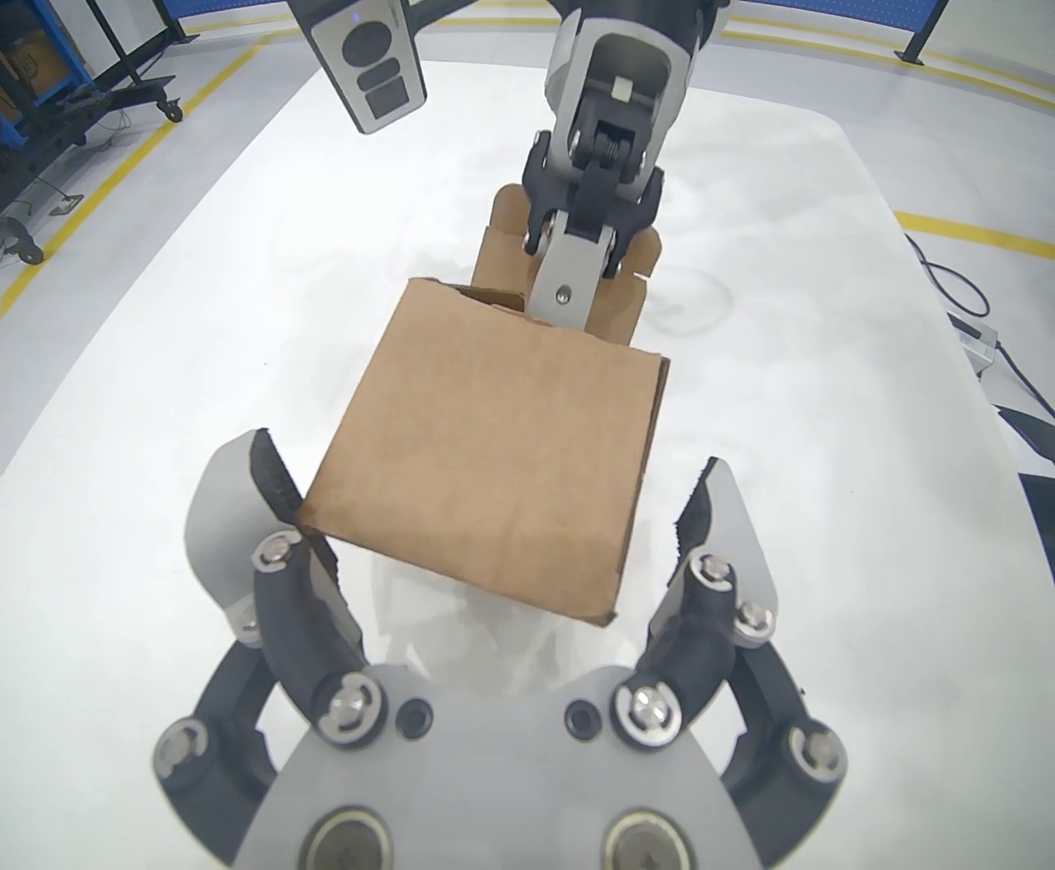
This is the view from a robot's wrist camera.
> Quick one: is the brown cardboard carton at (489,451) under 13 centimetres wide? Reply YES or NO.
YES
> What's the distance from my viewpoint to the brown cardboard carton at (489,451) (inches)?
around 4.6 inches
